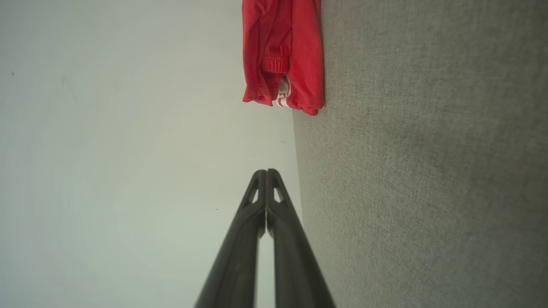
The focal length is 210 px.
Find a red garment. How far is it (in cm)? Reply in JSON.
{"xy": [282, 42], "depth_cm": 20.4}
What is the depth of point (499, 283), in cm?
8.3
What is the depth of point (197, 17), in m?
0.420
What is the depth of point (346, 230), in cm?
21.2
